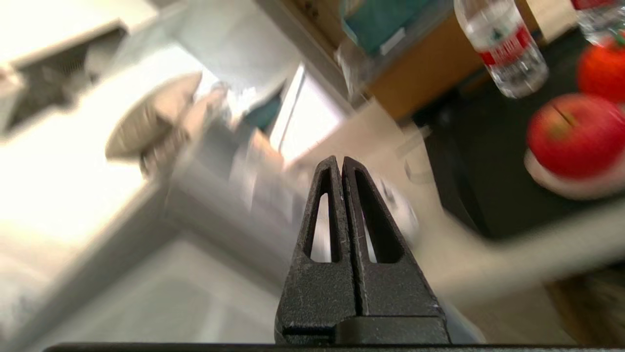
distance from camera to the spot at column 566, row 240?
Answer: It's about 13 in away.
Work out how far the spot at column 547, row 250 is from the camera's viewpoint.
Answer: Estimated at 13 in.
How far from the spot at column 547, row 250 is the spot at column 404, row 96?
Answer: I get 15 in.
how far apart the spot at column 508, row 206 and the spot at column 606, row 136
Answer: Straight line: 5 in.
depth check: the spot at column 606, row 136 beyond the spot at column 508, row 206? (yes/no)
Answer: no
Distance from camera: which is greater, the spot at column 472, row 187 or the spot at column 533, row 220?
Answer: Probably the spot at column 472, row 187.
